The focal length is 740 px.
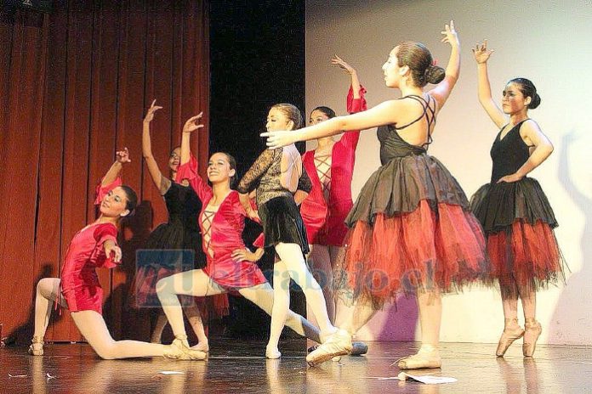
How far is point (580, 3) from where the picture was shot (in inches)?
194

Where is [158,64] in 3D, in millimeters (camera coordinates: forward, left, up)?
(5609, 1046, 1007)

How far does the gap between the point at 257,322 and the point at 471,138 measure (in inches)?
83.0

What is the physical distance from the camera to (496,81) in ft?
16.9

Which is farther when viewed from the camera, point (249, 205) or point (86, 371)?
point (249, 205)

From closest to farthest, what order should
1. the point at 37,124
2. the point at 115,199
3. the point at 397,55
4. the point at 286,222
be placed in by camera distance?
the point at 397,55 < the point at 286,222 < the point at 115,199 < the point at 37,124

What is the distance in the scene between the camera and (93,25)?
5.46 m

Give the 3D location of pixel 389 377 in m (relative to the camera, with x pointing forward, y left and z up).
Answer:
(2.76, -0.35, -0.68)

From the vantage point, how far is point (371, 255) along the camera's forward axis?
2.88 meters

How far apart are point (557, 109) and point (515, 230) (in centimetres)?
157

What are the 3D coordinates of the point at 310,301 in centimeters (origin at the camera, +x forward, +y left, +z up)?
(360, -7, -51)

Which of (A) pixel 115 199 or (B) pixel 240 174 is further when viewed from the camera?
(B) pixel 240 174

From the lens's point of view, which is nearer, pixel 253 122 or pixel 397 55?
pixel 397 55

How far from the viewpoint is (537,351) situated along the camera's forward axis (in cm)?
412

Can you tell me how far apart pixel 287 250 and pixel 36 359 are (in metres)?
1.43

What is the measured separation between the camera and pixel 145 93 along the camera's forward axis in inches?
220

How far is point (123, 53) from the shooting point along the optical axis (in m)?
5.52

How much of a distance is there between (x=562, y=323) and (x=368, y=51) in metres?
2.45

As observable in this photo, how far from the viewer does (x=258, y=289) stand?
4.05m

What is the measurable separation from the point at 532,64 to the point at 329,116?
64.1 inches

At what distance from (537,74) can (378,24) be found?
4.23 ft

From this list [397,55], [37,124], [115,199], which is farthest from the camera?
[37,124]

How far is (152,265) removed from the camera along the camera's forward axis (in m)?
5.05
